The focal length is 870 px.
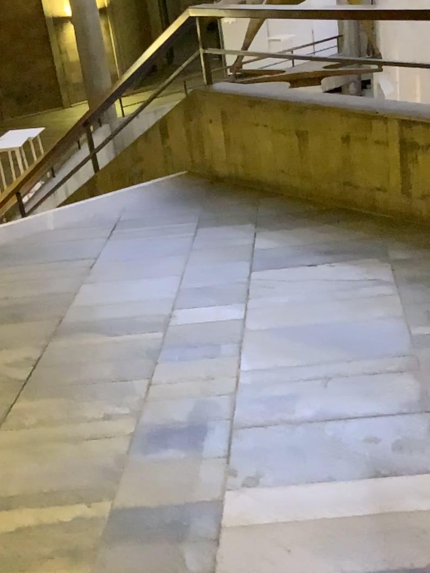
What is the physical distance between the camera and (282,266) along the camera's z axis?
12.3 feet

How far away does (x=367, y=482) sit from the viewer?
7.40ft

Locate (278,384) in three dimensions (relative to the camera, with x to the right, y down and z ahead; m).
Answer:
(0.21, 0.32, 2.79)

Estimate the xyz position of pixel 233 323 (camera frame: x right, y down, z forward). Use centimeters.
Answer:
(7, 14, 327)

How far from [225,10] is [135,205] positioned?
1.20 m

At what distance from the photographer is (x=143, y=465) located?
2472mm

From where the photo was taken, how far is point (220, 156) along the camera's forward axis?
5.01 meters

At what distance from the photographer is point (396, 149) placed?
13.1 feet

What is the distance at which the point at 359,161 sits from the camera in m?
4.19

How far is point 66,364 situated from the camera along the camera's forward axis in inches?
124

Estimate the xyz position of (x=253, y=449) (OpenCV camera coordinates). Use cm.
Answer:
(11, 47, 247)

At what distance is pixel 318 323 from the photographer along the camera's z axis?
317 centimetres

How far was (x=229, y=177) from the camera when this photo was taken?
4.98 m
